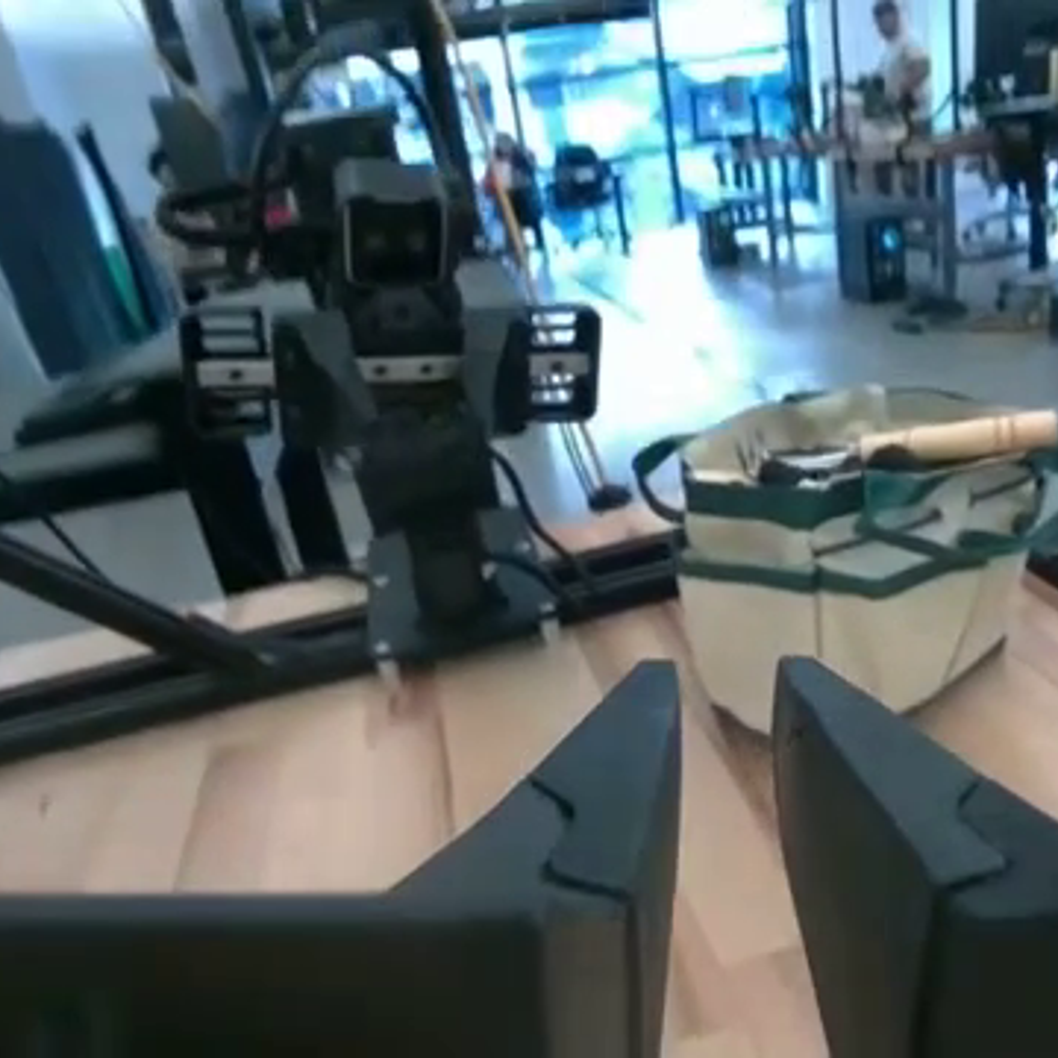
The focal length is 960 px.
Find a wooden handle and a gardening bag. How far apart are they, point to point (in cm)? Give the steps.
Wooden handle: at (997, 436), depth ≈ 45.1 cm
Gardening bag: at (847, 571), depth ≈ 41.8 cm
Offset in the image plane ≈ 10.0 cm
Depth offset = 45.1 - 41.8 = 3.3 cm
Distance = sqrt(offset in the image plane^2 + depth offset^2) = sqrt(10.0^2 + 3.3^2) = 10.5 cm
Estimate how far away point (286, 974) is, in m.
0.035
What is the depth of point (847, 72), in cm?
488.1
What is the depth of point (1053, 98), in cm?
434.0
